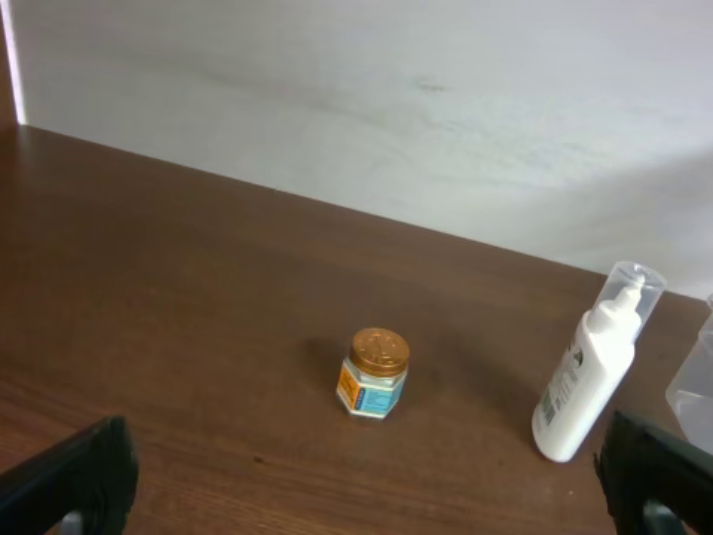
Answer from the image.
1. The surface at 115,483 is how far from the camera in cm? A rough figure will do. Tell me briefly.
Its depth is about 9 cm.
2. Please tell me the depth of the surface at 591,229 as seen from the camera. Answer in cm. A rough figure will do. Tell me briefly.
About 59 cm.
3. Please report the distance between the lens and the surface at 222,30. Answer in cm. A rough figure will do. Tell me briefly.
The camera is 57 cm from the surface at 222,30.
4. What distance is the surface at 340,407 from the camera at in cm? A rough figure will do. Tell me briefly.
Approximately 33 cm.
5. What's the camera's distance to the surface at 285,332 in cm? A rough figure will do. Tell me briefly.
Approximately 39 cm.
